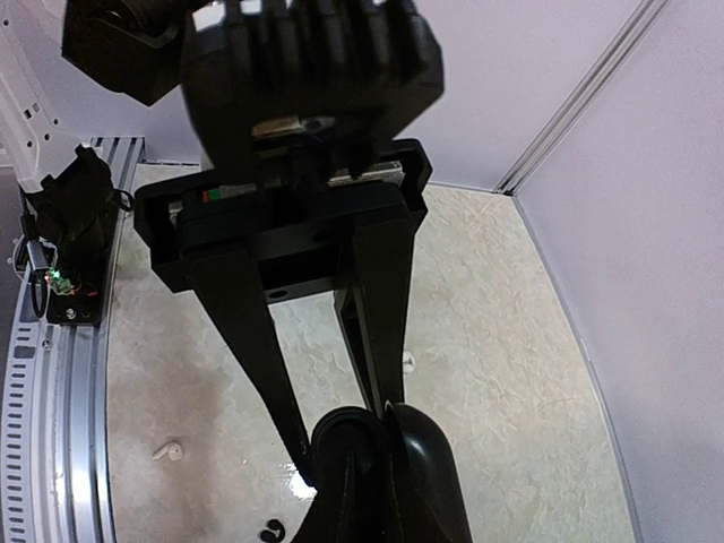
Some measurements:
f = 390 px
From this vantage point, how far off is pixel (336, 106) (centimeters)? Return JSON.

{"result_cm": 5.0}

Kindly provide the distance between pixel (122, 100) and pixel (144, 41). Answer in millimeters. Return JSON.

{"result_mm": 449}

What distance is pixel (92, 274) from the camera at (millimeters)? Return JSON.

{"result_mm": 371}

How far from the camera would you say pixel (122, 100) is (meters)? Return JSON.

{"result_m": 0.462}

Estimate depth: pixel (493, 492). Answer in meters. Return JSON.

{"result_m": 0.410}

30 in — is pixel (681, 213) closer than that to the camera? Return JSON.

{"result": true}

